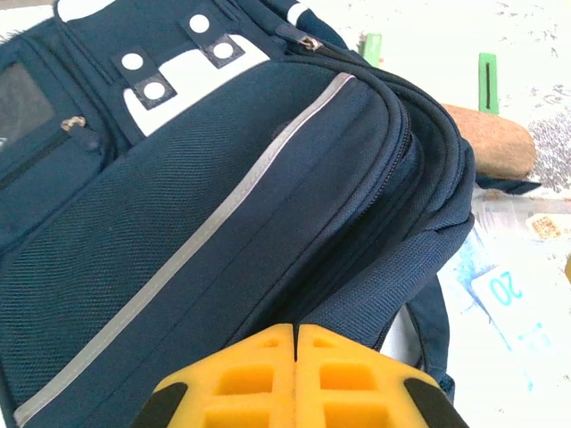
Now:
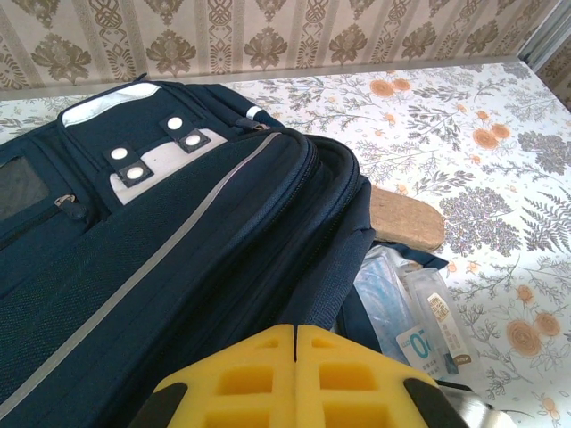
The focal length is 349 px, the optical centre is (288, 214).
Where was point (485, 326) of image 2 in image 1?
out of view
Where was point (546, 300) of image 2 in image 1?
out of view
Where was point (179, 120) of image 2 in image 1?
[205, 20]
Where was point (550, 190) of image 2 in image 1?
out of view
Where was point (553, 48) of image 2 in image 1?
out of view
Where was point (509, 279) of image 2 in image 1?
out of view
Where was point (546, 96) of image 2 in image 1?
out of view
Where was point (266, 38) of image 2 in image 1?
out of view
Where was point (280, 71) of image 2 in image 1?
out of view
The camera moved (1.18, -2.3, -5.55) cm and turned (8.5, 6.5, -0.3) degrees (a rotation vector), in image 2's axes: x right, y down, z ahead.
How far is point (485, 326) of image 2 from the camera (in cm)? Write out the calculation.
Match in image 1: out of view, so can't triangulate
Depth ~ 38.6 cm
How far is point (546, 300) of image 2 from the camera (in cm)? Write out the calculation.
Match in image 1: out of view, so can't triangulate
Depth ~ 41.4 cm
